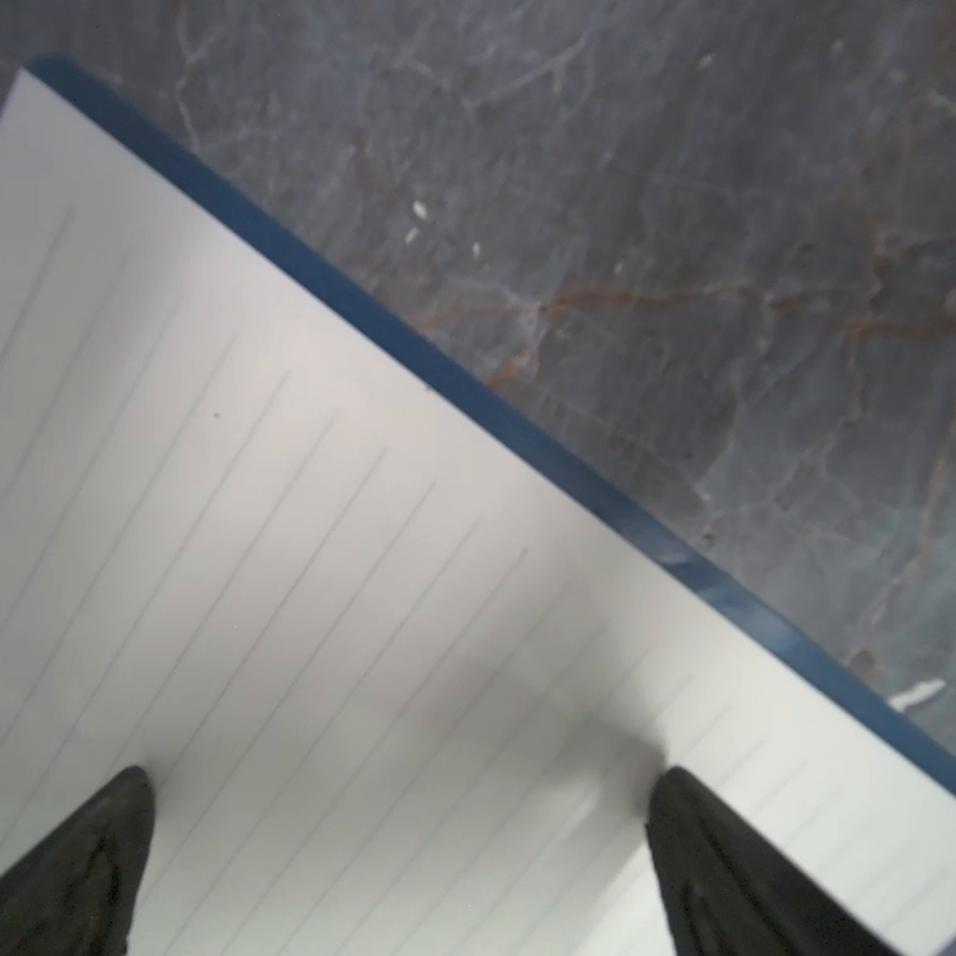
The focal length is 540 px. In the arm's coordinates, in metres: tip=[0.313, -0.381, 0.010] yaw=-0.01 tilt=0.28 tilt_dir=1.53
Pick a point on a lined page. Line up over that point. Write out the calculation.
Lined page: pixel (179, 549)
Going straight down, the gripper lands at: (405, 777)
Gap right in the image ~ -0.037 m
Gap up in the image ~ 0.041 m
Image right, in the arm's axes = (cos(yaw), sin(yaw)) = (cos(-0.01), sin(-0.01)) = (1.000, -0.010)
Image up, in the arm's axes = (-sin(yaw), cos(yaw)) = (0.010, 1.000)
Move = gap right * image right + gap up * image up = -0.037 * (1.000, -0.010) + 0.041 * (0.010, 1.000) = (-0.037, 0.041) m
Target = tip + move = (0.313, -0.381) + (-0.037, 0.041) = (0.276, -0.340) m
Length of the move = sqrt((-0.037)**2 + 0.041**2) = 0.055 m
Already lined up (within 0.02 m)? 0.055 >= 0.02, so no
